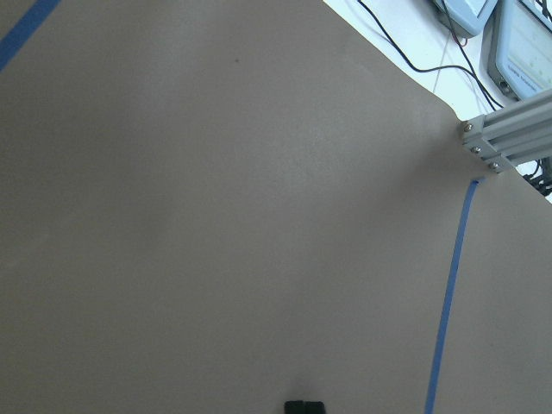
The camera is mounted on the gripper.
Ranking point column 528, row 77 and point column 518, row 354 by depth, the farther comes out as point column 528, row 77.
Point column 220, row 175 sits 11.5 inches from the camera.
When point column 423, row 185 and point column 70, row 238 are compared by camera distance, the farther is point column 423, row 185.
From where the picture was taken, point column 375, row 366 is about 12.8 inches away.
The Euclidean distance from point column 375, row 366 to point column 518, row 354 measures 7.9 inches.
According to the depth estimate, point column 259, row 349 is 11.0 inches from the camera.
